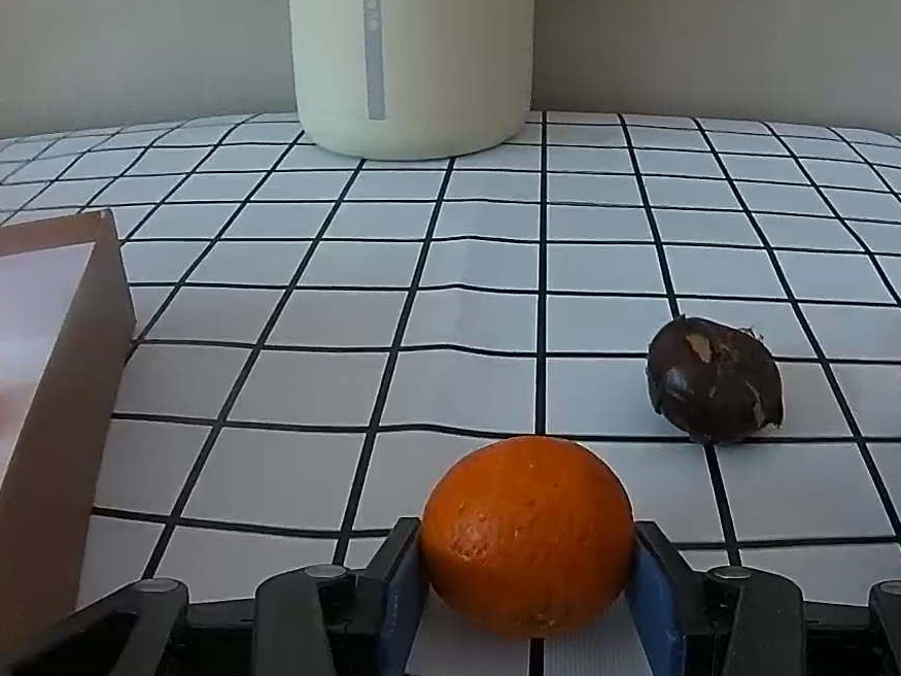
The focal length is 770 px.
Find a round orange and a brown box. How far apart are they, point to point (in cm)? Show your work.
Round orange: at (526, 528), depth ≈ 12.8 cm
Brown box: at (40, 472), depth ≈ 14.5 cm
Offset across the image ≈ 10.8 cm
Depth offset = 14.5 - 12.8 = 1.7 cm
Total distance = √(offset across the image² + depth offset²) = √(10.8² + 1.7²) = 10.9 cm
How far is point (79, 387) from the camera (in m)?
0.182
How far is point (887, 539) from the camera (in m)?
0.180
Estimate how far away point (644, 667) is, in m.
0.151
